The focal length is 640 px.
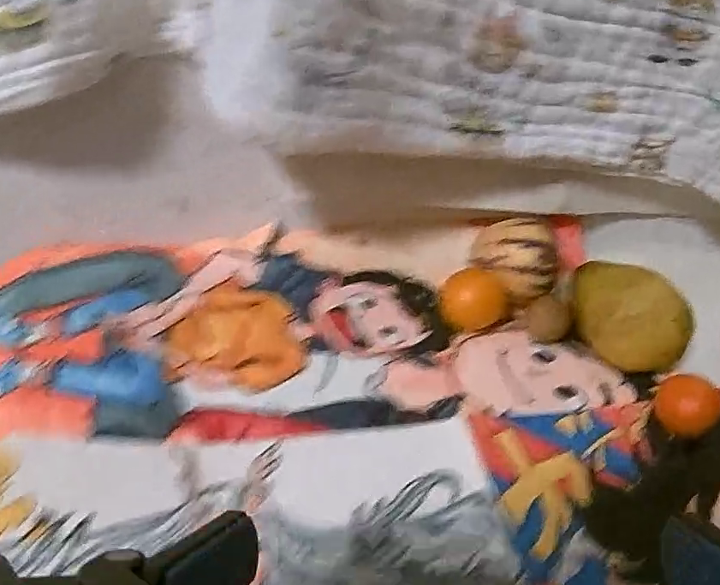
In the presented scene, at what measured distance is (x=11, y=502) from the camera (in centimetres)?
20.8

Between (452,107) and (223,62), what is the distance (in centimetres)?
11.9

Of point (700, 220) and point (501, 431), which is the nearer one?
point (501, 431)

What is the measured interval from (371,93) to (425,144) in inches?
1.81

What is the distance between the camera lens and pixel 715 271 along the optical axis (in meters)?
0.416

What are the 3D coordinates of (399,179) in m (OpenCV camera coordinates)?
(0.021, -0.063, 0.350)

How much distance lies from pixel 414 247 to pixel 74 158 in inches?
8.24

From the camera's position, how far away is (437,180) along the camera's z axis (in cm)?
35.5

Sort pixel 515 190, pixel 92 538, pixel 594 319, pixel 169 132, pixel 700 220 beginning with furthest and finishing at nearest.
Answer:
pixel 700 220
pixel 515 190
pixel 169 132
pixel 594 319
pixel 92 538

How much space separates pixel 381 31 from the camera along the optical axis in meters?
0.269

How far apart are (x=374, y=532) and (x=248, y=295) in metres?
0.160

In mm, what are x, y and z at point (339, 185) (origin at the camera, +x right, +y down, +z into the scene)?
(-12, -58, 345)

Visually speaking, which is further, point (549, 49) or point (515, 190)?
point (515, 190)

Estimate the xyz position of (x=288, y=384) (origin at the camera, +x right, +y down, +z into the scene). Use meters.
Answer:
(-0.034, 0.042, 0.293)

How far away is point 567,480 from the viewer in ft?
0.820

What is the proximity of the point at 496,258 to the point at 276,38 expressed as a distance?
16.8 centimetres

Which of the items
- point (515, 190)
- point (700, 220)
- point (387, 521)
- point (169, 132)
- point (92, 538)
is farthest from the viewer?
point (700, 220)

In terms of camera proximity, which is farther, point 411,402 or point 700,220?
point 700,220

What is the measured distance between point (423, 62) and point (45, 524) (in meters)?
0.258

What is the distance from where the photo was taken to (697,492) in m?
0.245

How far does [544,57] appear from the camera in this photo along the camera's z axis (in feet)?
1.039

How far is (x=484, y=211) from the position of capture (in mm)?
379

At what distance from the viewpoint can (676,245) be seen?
430mm
